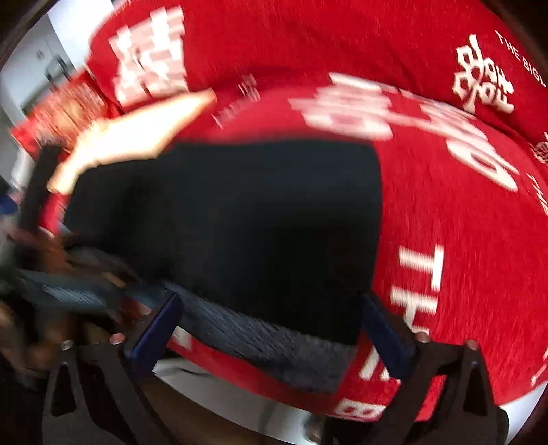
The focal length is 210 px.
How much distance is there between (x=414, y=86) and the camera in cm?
26.1

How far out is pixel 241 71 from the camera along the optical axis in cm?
34.4

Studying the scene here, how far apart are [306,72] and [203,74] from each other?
22.9 cm

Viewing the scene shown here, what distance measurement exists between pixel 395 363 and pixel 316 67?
1.400ft

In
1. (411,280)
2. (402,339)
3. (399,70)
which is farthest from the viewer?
(399,70)

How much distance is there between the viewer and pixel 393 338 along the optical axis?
71 mm

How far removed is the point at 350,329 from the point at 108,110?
828 millimetres

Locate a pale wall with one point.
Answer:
[38, 65]

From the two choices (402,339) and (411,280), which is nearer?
(402,339)

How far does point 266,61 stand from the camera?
1.030 ft

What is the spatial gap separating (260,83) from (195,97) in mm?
136

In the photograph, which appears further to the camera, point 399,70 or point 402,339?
point 399,70

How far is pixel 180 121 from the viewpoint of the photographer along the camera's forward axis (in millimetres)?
295

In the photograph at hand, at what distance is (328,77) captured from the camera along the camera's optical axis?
295mm

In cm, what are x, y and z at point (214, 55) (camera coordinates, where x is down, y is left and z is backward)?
(-36.4, 11.5, -31.8)

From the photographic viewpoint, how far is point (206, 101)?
13.34 inches

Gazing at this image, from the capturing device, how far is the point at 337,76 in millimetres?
291

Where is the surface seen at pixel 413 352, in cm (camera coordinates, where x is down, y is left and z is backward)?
(4.6, -5.5, -5.7)
